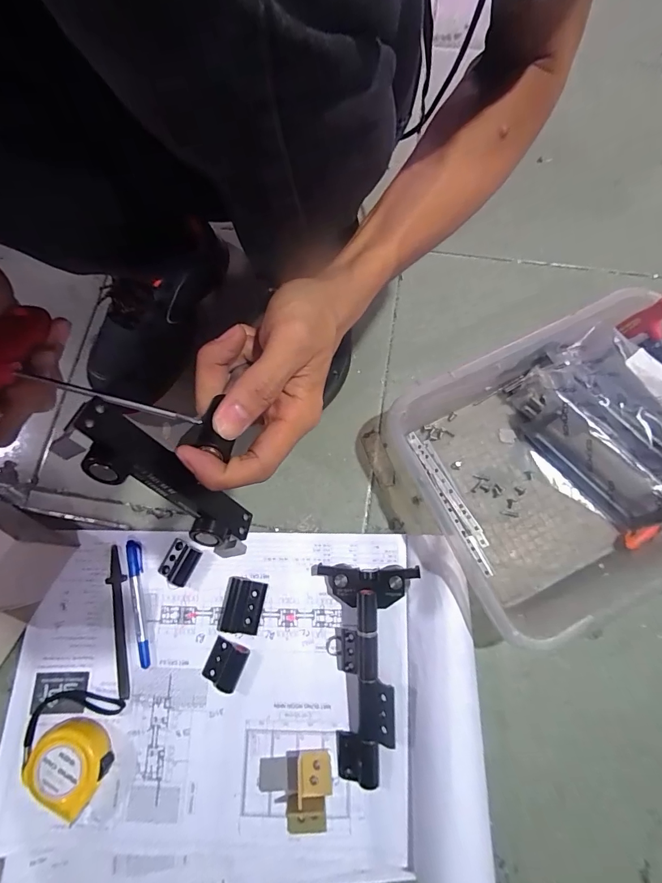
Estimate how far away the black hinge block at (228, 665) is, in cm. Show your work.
Endpoints: (236, 643), (215, 688)
Physical size ≈ 5.2 cm
Apparent size = √((236 - 215)² + (688 - 643)²) = 50 px
Focal length ≈ 400 px
Distance = focal length · physical size / apparent size = 400 · 5.2 / 50 = 41.6 cm
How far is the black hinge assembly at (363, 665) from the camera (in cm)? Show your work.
Endpoints: (365, 569), (361, 788)
Physical size ≈ 21.9 cm
Apparent size = √((365 - 361)² + (788 - 569)²) = 219 px
Distance = focal length · physical size / apparent size = 400 · 21.9 / 219 = 40.0 cm
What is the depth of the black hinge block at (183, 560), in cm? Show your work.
Endpoints: (191, 543), (168, 583)
Physical size ≈ 5.1 cm
Apparent size = √((191 - 168)² + (583 - 543)²) = 46 px
Distance = focal length · physical size / apparent size = 400 · 5.1 / 46 = 44.3 cm
